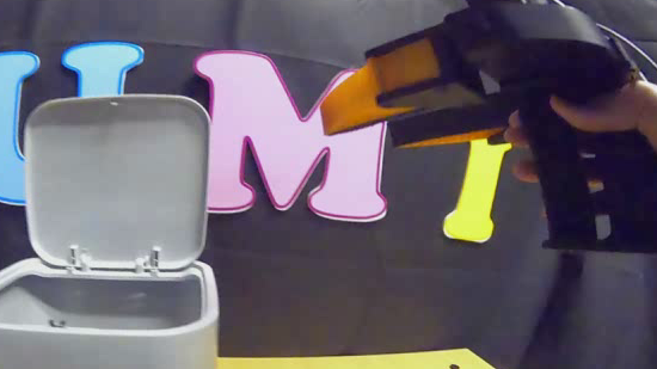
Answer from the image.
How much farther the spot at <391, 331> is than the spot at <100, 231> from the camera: 0.45m.
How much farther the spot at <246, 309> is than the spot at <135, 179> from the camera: 0.30m.
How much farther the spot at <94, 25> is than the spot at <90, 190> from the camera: 0.15m.
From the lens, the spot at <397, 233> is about 0.73m away.
